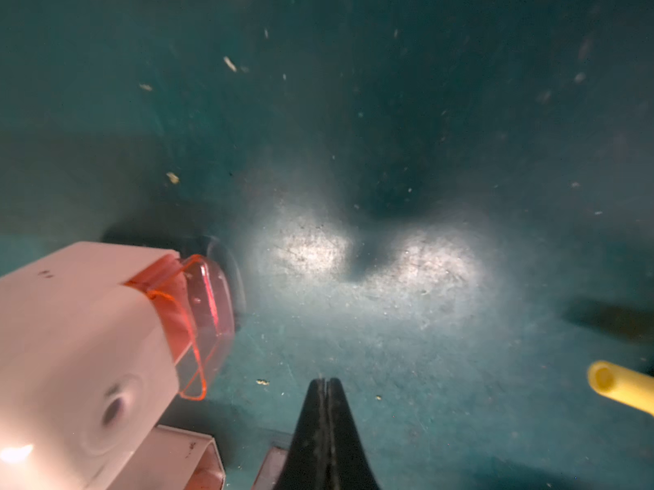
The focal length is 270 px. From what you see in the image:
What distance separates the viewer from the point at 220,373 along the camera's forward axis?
166mm

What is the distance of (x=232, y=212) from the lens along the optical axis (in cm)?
11.9

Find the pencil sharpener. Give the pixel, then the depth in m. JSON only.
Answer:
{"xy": [47, 331], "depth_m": 0.079}

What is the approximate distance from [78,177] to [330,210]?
12.1cm

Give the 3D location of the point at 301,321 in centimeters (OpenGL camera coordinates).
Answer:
(-1.3, -3.6, -13.8)

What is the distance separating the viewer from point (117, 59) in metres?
0.10

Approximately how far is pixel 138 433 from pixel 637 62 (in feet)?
0.62

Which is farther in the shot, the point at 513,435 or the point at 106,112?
the point at 513,435

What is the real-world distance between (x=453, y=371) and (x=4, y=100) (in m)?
0.23

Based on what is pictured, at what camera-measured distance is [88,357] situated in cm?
7.6

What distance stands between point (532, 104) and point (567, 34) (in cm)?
1.7

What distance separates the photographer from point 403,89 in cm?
9.0

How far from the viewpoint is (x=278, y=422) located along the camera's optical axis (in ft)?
0.58

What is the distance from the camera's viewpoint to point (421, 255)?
0.11 meters

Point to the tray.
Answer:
(208,305)

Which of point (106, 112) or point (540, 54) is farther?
point (106, 112)

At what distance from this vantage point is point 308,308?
13.3 cm

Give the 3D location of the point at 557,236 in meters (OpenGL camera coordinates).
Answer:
(0.081, 0.003, -0.101)
